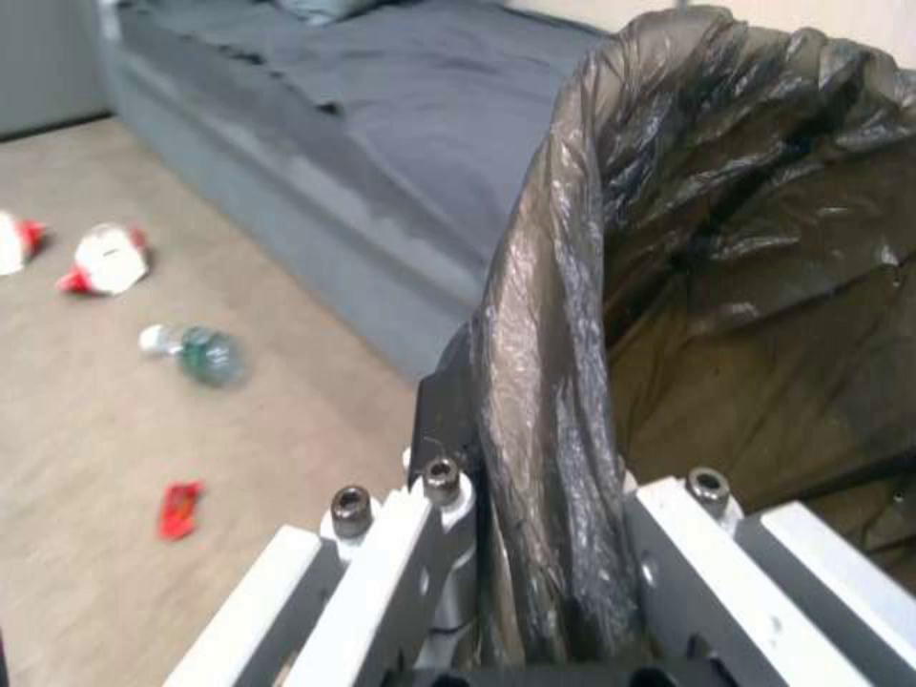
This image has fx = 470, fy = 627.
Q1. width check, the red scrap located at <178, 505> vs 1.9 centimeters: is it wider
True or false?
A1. True.

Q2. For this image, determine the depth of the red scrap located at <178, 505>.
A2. Estimated at 571 millimeters.

